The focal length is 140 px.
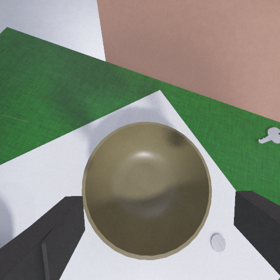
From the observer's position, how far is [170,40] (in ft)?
1.67

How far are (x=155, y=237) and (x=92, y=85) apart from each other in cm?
22.0

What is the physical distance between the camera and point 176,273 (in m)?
0.15

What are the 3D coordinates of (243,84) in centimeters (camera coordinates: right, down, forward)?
(42.1, -22.7, 56.7)

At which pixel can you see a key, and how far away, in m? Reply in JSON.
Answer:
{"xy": [272, 136], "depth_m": 0.224}

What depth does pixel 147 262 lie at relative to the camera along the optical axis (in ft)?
0.51

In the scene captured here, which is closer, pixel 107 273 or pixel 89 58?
pixel 107 273

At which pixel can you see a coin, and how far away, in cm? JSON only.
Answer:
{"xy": [217, 243], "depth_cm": 16.7}

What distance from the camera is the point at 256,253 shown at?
0.17 metres

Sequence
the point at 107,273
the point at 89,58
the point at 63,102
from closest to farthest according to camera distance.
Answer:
the point at 107,273 → the point at 63,102 → the point at 89,58

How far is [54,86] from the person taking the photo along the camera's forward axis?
0.714ft

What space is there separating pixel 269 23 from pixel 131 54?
1.513 feet

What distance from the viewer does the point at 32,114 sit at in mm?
199

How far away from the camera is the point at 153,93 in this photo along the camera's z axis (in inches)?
9.06

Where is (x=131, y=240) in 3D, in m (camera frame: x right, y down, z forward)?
(-0.008, 0.094, 0.133)

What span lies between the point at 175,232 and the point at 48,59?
30.2 cm

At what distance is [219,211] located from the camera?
0.18 m

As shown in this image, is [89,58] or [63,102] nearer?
[63,102]

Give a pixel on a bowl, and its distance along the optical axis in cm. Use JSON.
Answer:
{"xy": [146, 191], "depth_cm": 17.6}

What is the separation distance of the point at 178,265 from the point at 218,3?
58.3cm
